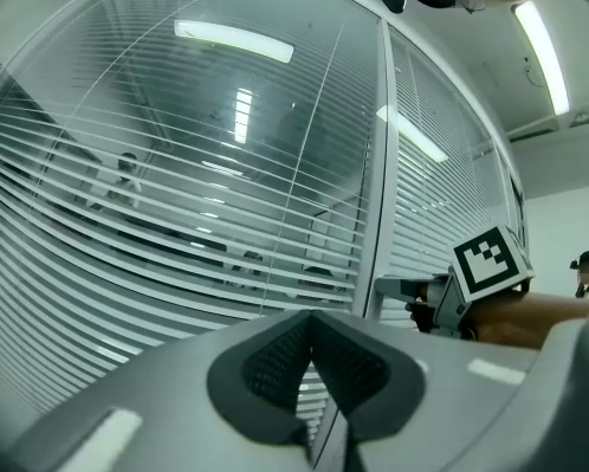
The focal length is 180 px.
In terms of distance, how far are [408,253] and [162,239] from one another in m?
0.460

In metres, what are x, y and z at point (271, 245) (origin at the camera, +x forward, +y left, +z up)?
(0.278, 0.036, -0.015)

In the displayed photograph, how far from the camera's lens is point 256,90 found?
0.941 ft

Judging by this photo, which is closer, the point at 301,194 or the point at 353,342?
the point at 353,342

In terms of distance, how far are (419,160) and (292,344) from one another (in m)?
0.534

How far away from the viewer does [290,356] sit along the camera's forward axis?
0.085 meters

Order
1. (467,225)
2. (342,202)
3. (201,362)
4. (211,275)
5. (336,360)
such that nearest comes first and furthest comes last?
(201,362) < (336,360) < (211,275) < (342,202) < (467,225)

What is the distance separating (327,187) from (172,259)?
0.273 meters

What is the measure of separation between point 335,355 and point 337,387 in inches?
0.87

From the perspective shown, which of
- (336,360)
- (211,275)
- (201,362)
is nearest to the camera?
(201,362)

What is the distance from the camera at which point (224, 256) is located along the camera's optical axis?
25.1 cm

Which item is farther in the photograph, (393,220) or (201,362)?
(393,220)

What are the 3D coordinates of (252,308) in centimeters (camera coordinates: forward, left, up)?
(25.4, 6.2, -10.6)

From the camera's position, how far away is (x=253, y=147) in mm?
279

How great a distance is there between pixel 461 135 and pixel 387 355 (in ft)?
3.243

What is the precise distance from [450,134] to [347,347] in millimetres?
844

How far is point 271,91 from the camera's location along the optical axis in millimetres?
295

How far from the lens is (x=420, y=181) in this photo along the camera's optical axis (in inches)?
15.32

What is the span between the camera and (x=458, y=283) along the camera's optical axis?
13.3 centimetres

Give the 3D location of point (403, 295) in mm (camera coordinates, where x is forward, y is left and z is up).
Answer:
(201, -139, -79)

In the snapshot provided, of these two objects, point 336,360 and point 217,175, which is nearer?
point 336,360

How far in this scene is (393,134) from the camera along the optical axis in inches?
13.60

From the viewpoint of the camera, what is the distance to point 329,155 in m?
0.321
